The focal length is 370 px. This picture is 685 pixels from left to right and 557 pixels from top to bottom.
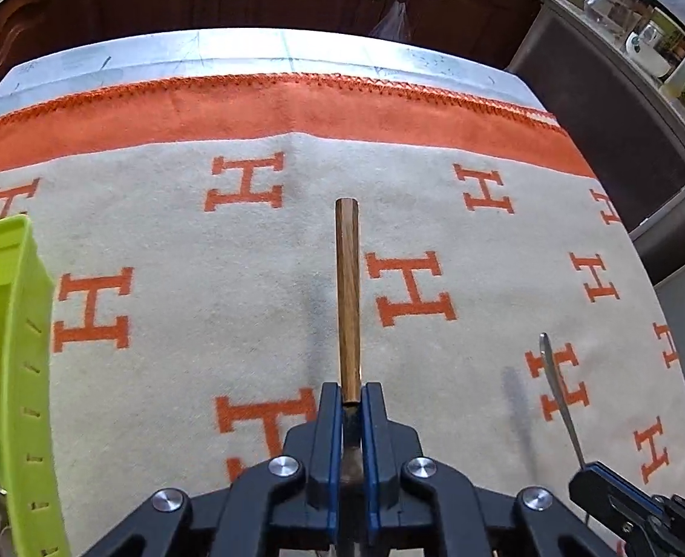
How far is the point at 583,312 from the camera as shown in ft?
0.76

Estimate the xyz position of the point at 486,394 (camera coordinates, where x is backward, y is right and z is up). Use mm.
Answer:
(-183, 78, -62)

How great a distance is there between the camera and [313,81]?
0.923 feet

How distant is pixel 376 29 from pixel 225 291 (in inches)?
31.57

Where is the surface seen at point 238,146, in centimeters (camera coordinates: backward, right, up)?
(-23.0, -6.9, 8.8)

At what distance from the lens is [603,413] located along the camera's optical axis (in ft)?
0.63

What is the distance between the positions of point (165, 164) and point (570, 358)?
0.957 ft

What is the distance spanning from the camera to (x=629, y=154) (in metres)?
0.51

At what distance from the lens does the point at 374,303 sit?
19.5 cm

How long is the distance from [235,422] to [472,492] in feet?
0.37

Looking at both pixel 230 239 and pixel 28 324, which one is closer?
pixel 28 324

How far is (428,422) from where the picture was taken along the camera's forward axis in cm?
16.9

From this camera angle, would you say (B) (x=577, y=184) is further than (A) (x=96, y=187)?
Yes

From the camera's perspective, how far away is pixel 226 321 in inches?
6.81

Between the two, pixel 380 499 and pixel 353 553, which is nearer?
pixel 380 499

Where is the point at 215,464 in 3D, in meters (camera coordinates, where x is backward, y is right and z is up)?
(-0.140, -0.055, -0.080)

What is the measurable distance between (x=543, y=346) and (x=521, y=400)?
40mm

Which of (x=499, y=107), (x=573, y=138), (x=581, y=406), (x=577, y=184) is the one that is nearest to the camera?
(x=581, y=406)

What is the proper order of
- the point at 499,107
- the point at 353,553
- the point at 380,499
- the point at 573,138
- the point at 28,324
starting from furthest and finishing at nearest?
the point at 573,138 → the point at 499,107 → the point at 28,324 → the point at 353,553 → the point at 380,499

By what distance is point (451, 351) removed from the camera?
0.19 m

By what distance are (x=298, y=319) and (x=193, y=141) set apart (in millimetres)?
145

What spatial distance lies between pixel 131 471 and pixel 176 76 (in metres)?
0.30

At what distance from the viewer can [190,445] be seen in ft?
0.46
